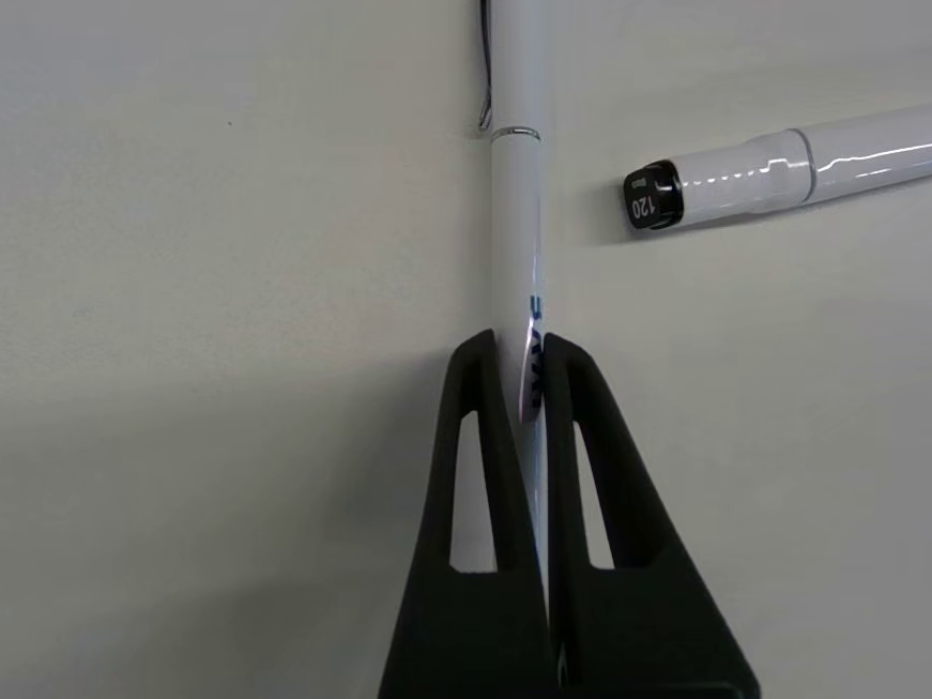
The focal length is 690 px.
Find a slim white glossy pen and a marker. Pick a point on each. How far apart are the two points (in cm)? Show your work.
Slim white glossy pen: at (513, 25), depth ≈ 13.5 cm
Marker: at (812, 164), depth ≈ 14.2 cm
Offset in the image plane ≈ 6.7 cm
Depth offset = 14.2 − 13.5 = 0.7 cm
Total distance = √(offset in the image plane² + depth offset²) = √(6.7² + 0.7²) = 6.7 cm
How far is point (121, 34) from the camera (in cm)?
11.3
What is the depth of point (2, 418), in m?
0.107
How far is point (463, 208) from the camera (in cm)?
13.2
